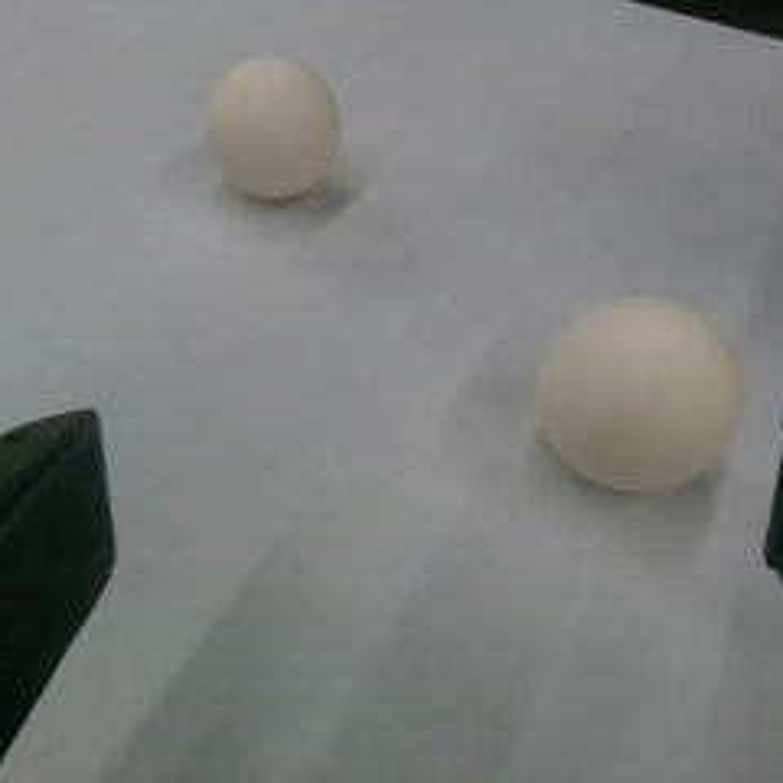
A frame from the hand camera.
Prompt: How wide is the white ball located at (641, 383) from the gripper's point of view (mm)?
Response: 38 millimeters

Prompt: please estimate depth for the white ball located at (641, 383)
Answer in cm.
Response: 13.1 centimeters

